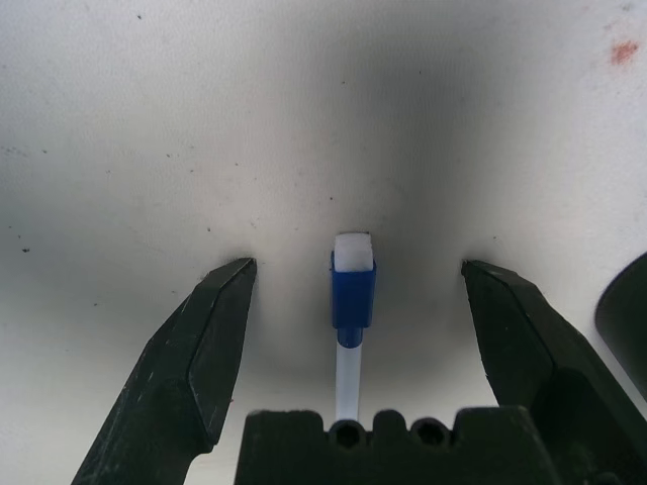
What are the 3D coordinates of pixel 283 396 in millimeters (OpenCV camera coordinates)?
(-14, 62, 156)

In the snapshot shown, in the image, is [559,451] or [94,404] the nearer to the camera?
[559,451]

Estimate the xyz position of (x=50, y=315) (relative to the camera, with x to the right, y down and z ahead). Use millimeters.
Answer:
(-86, 25, 126)

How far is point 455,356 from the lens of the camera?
146 millimetres

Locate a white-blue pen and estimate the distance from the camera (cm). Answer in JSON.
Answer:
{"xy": [351, 304], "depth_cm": 12.0}

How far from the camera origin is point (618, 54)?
3.46 inches

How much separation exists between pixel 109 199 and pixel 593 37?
119 millimetres

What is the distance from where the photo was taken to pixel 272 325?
0.437ft

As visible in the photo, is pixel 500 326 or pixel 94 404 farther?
pixel 94 404

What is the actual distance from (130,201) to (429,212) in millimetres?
79

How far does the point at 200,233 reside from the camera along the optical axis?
4.35 inches

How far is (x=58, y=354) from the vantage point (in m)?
0.137

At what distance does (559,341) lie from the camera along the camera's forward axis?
8.0 centimetres

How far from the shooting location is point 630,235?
0.384 ft

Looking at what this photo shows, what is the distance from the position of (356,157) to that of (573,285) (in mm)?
86

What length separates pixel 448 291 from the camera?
0.127m

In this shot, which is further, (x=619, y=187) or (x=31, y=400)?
(x=31, y=400)
